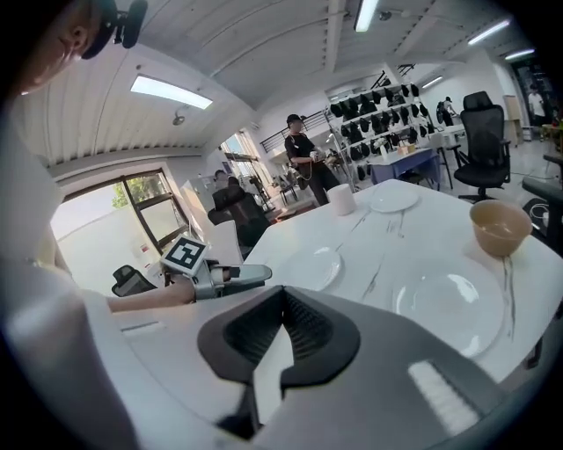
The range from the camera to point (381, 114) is 168 centimeters.
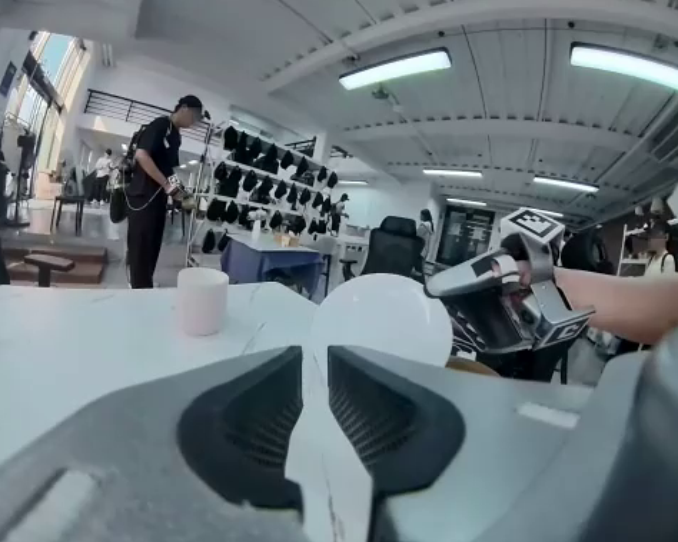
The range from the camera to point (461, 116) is 258 centimeters.
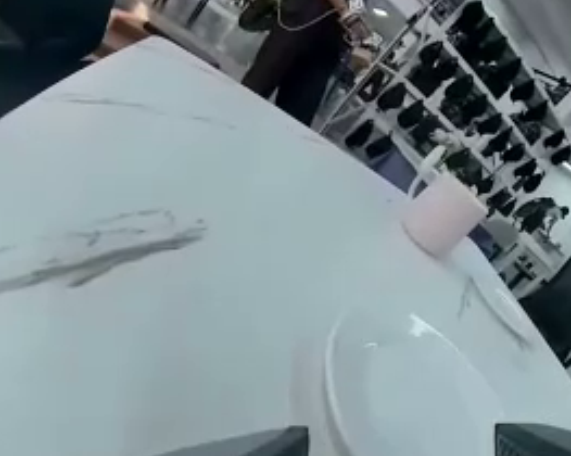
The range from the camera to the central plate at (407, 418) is 15 centimeters.
